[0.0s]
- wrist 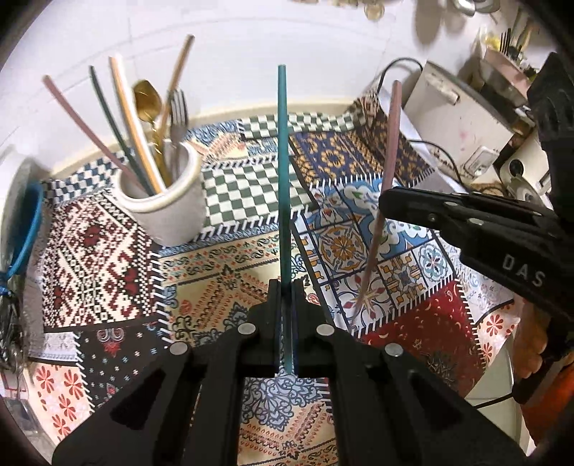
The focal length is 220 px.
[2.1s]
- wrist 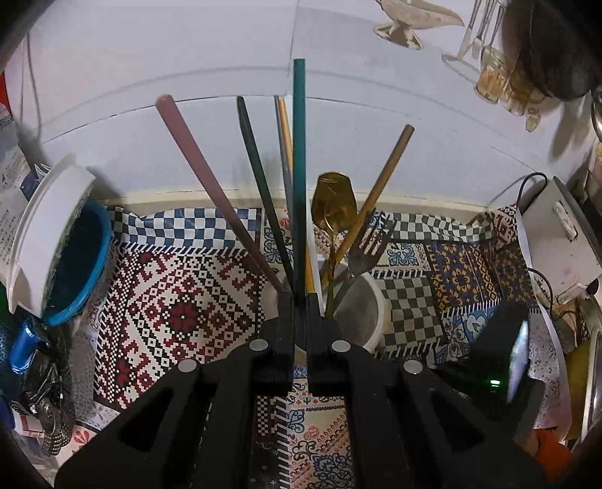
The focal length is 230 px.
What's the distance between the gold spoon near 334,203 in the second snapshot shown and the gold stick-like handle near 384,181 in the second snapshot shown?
Between the gold spoon near 334,203 in the second snapshot shown and the gold stick-like handle near 384,181 in the second snapshot shown, the distance is 4.1 centimeters.

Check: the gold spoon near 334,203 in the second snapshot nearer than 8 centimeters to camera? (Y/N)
N

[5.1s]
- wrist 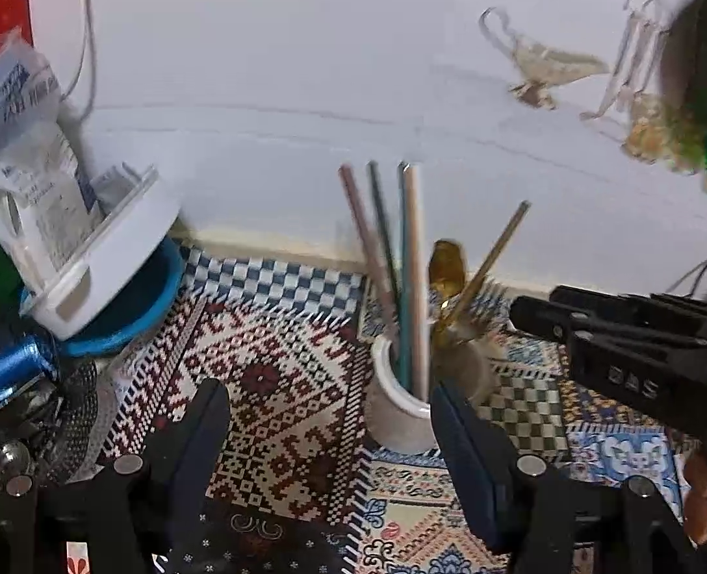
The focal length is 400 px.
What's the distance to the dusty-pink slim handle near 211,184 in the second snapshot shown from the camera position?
The distance between the lens and the dusty-pink slim handle near 211,184 in the second snapshot shown is 9.3 centimeters.

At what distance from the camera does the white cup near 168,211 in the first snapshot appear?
The depth of the white cup near 168,211 in the first snapshot is 17.8 centimeters.

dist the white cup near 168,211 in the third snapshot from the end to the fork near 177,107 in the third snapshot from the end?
The estimated distance from the fork near 177,107 in the third snapshot from the end to the white cup near 168,211 in the third snapshot from the end is 10.7 centimeters.

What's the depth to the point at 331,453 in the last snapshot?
Judging by eye, the point at 331,453 in the last snapshot is 32.6 centimeters from the camera.

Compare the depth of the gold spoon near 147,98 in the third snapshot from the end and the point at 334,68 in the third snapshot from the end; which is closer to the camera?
Looking at the gold spoon near 147,98 in the third snapshot from the end and the point at 334,68 in the third snapshot from the end, the camera sits closer to the gold spoon near 147,98 in the third snapshot from the end.

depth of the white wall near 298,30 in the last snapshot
Measured from the camera, the white wall near 298,30 in the last snapshot is 28.6 centimeters away.

